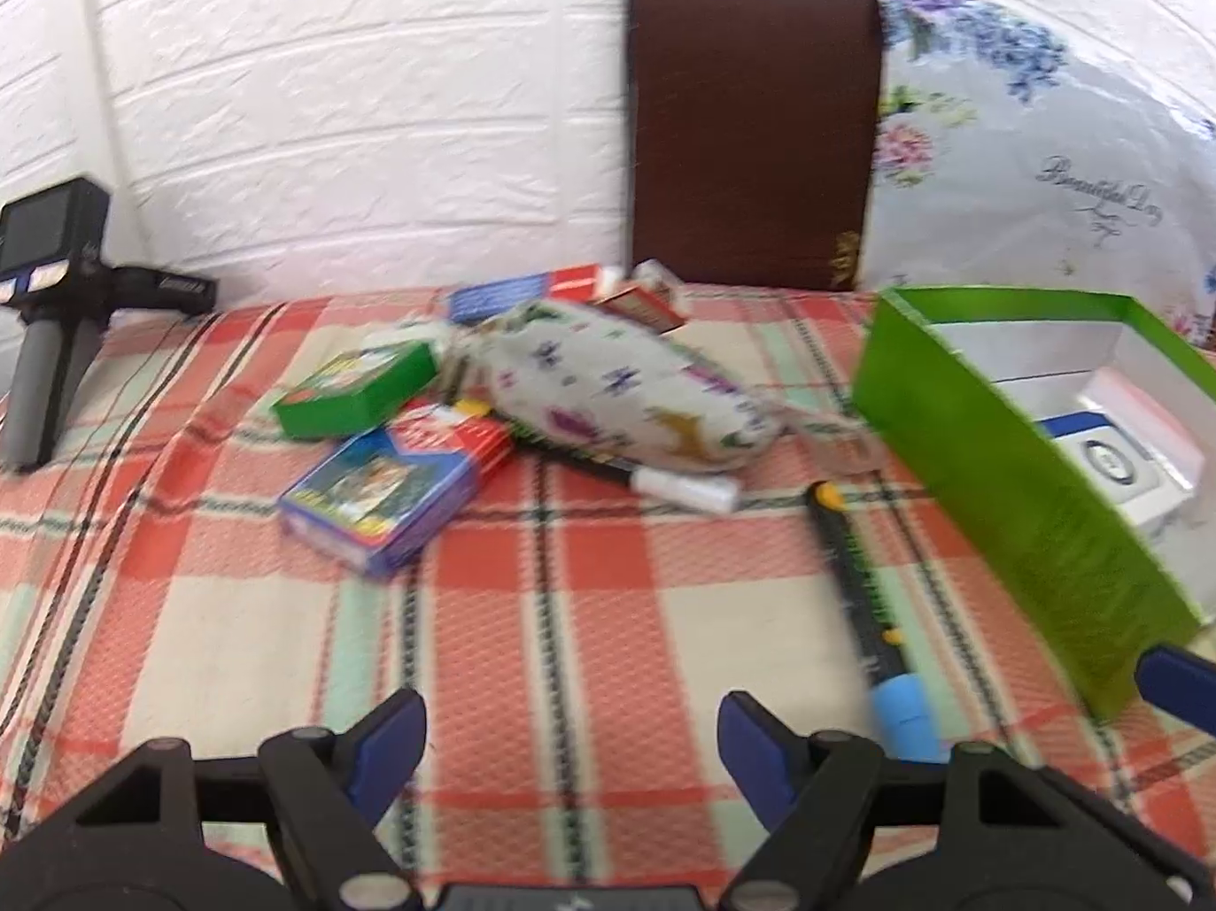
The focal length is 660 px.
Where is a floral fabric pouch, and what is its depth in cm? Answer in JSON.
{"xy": [623, 393], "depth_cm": 23.2}
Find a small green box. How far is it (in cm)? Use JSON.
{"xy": [361, 384], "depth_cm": 27.3}
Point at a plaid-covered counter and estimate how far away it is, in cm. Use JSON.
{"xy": [144, 614], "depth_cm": 22.8}
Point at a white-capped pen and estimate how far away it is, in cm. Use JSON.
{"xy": [676, 486], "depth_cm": 26.0}
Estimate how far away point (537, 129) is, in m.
0.376
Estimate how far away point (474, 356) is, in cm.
28.9
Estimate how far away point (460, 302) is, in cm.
31.3
